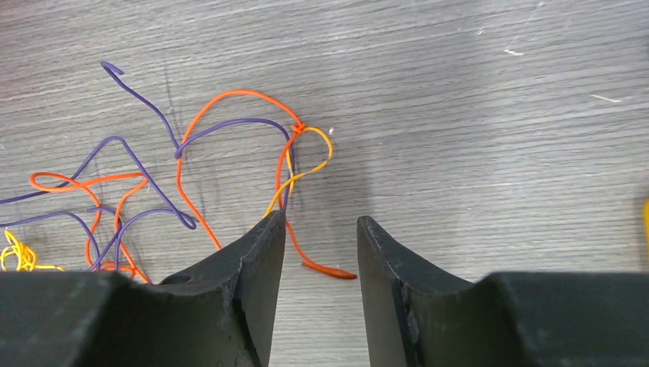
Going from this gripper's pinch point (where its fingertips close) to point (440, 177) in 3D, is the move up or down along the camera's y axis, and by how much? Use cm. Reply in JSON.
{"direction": "up", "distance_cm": 2.1}

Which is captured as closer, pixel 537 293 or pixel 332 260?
pixel 537 293

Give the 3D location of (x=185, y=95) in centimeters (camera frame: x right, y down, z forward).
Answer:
(-8.0, -5.0, 18.6)

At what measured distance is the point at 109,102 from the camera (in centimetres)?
19.3

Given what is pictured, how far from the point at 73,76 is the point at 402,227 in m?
0.21

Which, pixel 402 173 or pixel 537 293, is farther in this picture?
pixel 402 173

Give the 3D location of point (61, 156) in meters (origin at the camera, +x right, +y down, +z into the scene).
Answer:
(-0.163, -0.017, 0.202)

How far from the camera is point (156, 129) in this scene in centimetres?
19.0

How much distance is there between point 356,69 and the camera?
170 millimetres

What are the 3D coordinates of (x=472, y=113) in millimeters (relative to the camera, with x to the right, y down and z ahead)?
(73, -35, 164)

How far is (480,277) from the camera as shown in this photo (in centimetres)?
17.0

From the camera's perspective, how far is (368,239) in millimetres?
112

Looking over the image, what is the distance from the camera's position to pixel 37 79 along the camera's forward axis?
0.655ft

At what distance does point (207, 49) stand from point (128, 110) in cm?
6.0

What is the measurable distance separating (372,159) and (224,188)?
8.4 centimetres

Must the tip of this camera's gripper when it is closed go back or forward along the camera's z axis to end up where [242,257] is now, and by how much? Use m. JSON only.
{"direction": "back", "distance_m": 0.056}

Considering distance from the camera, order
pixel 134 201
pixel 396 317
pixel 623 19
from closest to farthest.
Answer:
pixel 396 317 < pixel 623 19 < pixel 134 201

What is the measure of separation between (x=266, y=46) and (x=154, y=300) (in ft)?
0.53

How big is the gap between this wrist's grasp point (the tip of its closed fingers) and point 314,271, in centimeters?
4.6

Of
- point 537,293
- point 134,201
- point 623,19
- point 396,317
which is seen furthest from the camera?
point 134,201

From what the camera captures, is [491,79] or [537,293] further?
[491,79]

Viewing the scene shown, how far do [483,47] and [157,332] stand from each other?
0.18m

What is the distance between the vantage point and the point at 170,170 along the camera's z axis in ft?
0.63

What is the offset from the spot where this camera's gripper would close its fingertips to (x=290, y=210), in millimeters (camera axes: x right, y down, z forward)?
(-17, -3, 33)

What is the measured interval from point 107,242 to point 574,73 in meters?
0.27

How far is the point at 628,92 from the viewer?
0.15 metres

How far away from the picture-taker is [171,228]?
0.19 meters
